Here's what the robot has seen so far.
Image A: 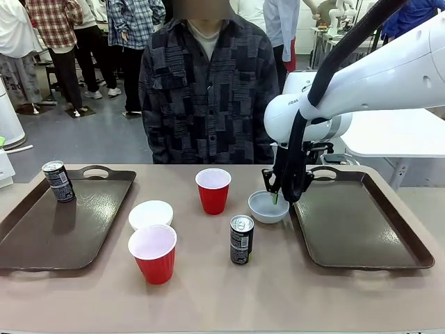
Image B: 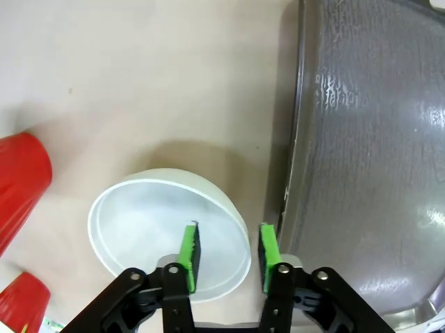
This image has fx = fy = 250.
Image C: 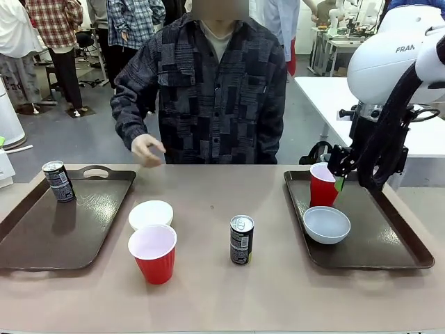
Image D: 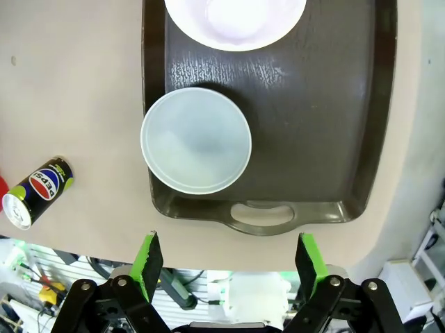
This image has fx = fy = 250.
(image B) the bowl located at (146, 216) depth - 19.6 cm
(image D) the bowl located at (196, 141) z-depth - 29.8 cm
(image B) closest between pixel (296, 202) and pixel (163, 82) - Pixel (163, 82)
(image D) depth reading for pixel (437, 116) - 117.4 cm
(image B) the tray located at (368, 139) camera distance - 15.9 cm
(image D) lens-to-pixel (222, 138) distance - 29.9 cm
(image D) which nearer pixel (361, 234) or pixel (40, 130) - Pixel (40, 130)
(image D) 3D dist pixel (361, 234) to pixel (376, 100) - 22.3 cm
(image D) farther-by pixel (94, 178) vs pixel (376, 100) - 6.7 cm
